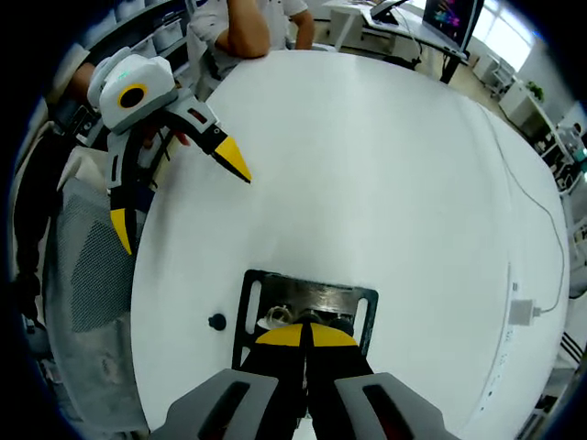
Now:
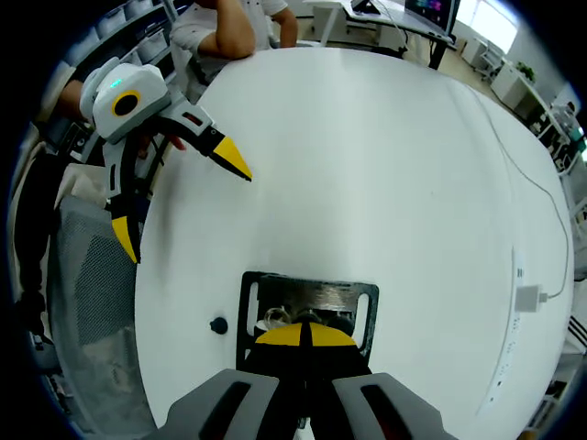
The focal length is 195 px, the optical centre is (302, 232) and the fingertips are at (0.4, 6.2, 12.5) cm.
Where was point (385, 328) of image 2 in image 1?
[384, 332]
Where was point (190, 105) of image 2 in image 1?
[196, 102]
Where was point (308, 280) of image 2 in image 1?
[311, 282]
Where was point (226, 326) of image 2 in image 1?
[224, 323]
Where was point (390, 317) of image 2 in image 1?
[388, 323]
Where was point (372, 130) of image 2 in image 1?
[379, 138]
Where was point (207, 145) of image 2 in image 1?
[210, 143]
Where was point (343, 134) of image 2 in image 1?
[349, 140]
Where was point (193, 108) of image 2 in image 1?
[199, 105]
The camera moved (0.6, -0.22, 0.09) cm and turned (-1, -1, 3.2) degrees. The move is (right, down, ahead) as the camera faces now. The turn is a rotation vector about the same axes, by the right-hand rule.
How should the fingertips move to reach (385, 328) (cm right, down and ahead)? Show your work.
Match in image 1: (384, 332)
Lens distortion: too large to triangulate
Depth ~ 16.8 cm
Right of the camera ~ 8.4 cm
Down from the camera ~ 9.8 cm
Offset = (right, down, depth) - fingertips = (8.4, 9.8, 16.8) - (0.4, 6.2, 12.5) = (8.0, 3.6, 4.3) cm
Between the fingers? no
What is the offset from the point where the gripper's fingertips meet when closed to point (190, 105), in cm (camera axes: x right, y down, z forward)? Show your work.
Match in image 1: (196, 102)
Lens distortion: too large to triangulate
Depth ~ 13.9 cm
Right of the camera ~ -11.2 cm
Down from the camera ~ -12.6 cm
Offset = (right, down, depth) - fingertips = (-11.2, -12.6, 13.9) - (0.4, 6.2, 12.5) = (-11.6, -18.8, 1.4) cm
Between the fingers? no
